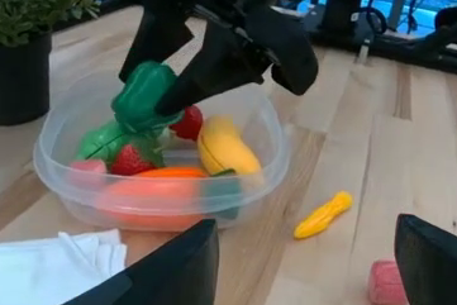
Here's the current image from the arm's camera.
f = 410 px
Someone faces the lens and wants the pepper at (315, 223). Starting from the banana, which way should they reach, their left or right? Left.
If the gripper were lined up over the banana but meant to reach the pepper at (315, 223), which way should it shift in the image, left or right? Right.
